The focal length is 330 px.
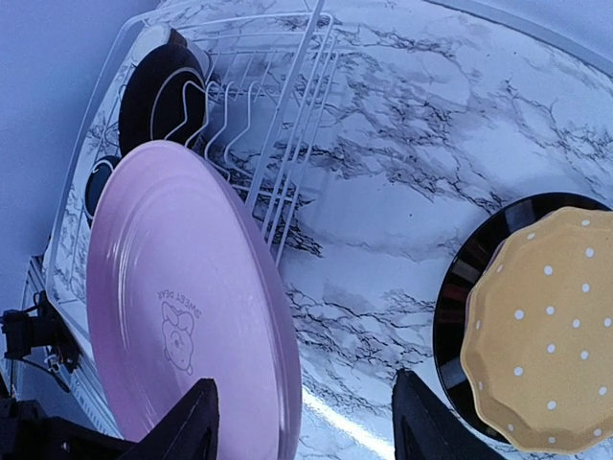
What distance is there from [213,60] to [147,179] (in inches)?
13.13

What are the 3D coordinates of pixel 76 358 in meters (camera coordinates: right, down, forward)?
(-0.422, 0.248, 0.492)

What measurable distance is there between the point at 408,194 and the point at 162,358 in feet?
0.81

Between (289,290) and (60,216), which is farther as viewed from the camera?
(60,216)

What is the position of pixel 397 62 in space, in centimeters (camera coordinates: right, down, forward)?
(10.6, -17.7, 31.4)

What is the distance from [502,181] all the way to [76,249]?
0.67 m

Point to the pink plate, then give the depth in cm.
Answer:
(182,307), 16.2 cm

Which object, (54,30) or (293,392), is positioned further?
(54,30)

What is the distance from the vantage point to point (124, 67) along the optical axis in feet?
1.75

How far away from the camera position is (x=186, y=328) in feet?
0.53

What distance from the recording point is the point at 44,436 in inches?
5.28

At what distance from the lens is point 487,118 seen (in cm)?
27.1

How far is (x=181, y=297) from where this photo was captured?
162 millimetres

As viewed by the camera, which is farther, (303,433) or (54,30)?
(54,30)

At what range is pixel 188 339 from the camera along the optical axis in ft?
0.53

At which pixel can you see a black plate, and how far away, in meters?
(458, 292), 0.247 meters

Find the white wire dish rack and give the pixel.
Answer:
[278,125]

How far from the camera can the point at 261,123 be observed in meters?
0.38

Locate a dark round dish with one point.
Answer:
(161, 94)

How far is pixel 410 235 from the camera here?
11.52 inches

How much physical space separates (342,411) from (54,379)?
649mm

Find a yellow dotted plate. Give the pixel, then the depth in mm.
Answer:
[546, 335], 196 mm
